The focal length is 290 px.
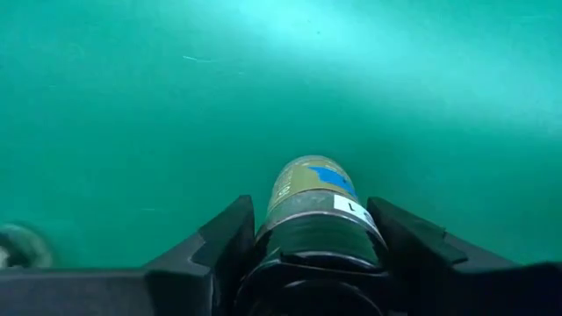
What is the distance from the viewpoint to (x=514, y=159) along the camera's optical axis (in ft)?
0.488

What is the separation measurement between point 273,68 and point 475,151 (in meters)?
0.117

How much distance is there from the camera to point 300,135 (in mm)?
161

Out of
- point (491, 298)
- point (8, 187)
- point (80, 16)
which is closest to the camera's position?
point (491, 298)

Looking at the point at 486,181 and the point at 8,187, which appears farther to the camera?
the point at 8,187

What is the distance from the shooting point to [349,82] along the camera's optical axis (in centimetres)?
15.1

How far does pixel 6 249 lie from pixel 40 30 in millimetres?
143

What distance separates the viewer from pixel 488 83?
0.142 m

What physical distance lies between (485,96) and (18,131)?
28.0 centimetres

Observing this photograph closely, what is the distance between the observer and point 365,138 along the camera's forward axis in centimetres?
15.6

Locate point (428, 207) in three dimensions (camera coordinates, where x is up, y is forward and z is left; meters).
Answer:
(-0.027, 0.161, -0.081)

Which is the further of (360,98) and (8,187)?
(8,187)

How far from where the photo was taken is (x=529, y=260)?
160mm

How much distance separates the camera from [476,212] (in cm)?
15.8

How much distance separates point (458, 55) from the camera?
0.141 m

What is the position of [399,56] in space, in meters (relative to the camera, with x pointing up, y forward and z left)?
(0.053, 0.145, -0.058)

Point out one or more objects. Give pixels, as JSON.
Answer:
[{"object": "glass jar", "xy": [313, 190]}]

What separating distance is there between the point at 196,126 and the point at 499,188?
17.4 cm
